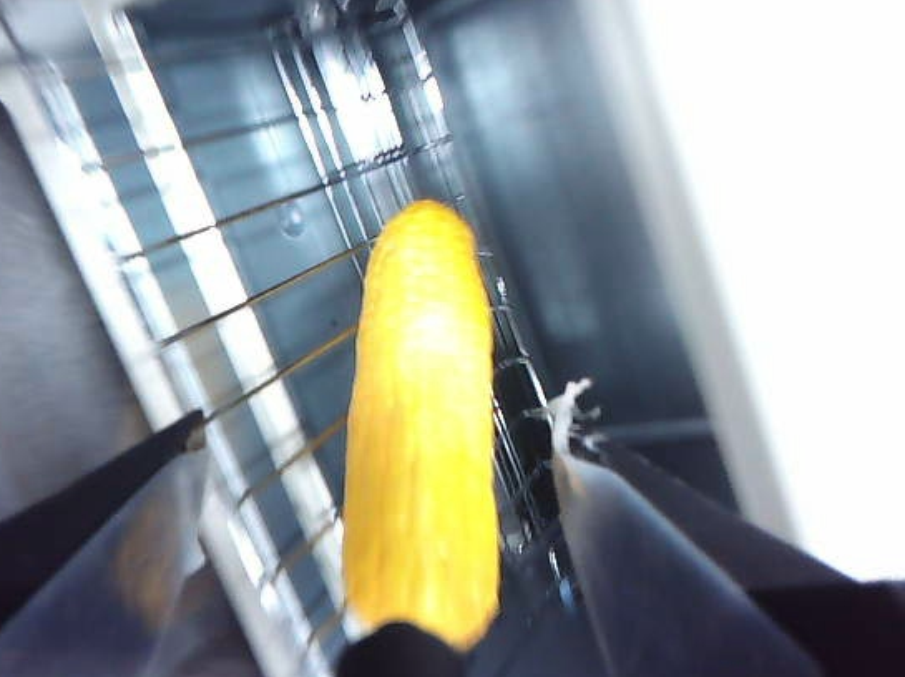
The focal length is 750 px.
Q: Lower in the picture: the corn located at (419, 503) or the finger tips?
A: the corn located at (419, 503)
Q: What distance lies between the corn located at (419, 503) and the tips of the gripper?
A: 1.0 in
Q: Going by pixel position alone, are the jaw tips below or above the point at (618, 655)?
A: above
